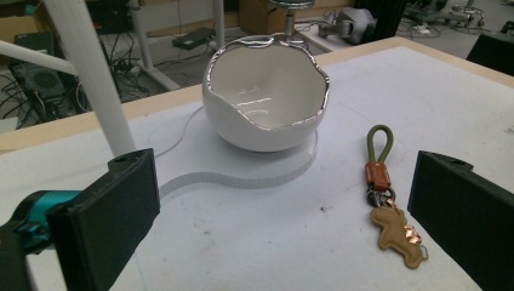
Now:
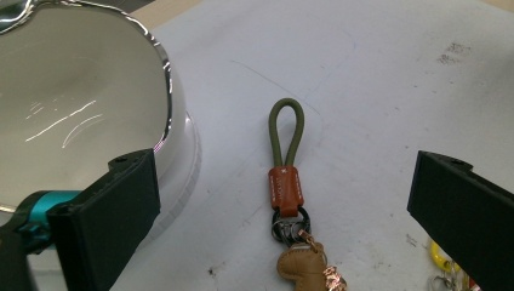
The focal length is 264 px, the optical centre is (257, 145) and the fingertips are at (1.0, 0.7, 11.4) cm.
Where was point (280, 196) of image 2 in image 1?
[374, 176]
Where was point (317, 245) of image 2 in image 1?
[400, 211]
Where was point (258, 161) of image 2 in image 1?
[357, 160]
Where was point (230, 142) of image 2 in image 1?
[338, 145]
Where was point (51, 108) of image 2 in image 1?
[248, 94]
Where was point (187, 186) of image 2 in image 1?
[307, 161]
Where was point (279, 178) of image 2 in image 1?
[374, 167]
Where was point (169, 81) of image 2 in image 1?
[327, 90]
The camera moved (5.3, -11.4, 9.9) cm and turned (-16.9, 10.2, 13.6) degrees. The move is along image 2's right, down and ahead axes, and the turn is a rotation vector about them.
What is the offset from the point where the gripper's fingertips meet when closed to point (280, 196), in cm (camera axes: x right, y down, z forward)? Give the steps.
Same point in image 1: (374, 176)
Lens distortion: small
Without the rotation = (374, 176) rotated by (16.9, -10.2, -13.6) degrees = (318, 76)
Parallax in y = 76 - 196 = -120 px
Pixels from centre = 76 - 145 = -69 px
Depth = (focal length × move down - pixels from centre × move ahead) / parallax = (264 × (-11.4) - (-69) × 9.9) / (-120) = (-3009.6 - (-683.1)) / (-120) = -2326.5 / (-120) = 19.4 cm
Right of the camera = (x - centre x) × depth / focal length = (280 - 257) × 19.4 / 264 = 1.7 cm
Down from the camera = (y - centre y) × depth / focal length = (196 - 145) × 19.4 / 264 = 3.7 cm
From the fingertips = (right, down, depth) - fingertips = (1.7, 3.7, 19.4) - (1.0, 0.7, 11.4) = (0.7, 3.0, 8.0) cm
Is that point where the fingertips would close? no
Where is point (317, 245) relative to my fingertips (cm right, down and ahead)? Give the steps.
Same point in image 1: (400, 211)
Lens distortion: small
Without the rotation = (400, 211) rotated by (16.9, -10.2, -13.6) degrees = (344, 103)
Parallax in y = 103 - 245 = -142 px
Pixels from centre = 103 - 145 = -42 px
Depth = (focal length × move down - pixels from centre × move ahead) / parallax = (264 × (-11.4) - (-42) × 9.9) / (-142) = (-3009.6 - (-415.8)) / (-142) = -2593.8 / (-142) = 18.3 cm
Right of the camera = (x - centre x) × depth / focal length = (317 - 257) × 18.3 / 264 = 4.2 cm
Down from the camera = (y - centre y) × depth / focal length = (245 - 145) × 18.3 / 264 = 6.9 cm
From the fingertips = (right, down, depth) - fingertips = (4.2, 6.9, 18.3) - (1.0, 0.7, 11.4) = (3.2, 6.2, 6.9) cm
Is that point where the fingertips would close? no
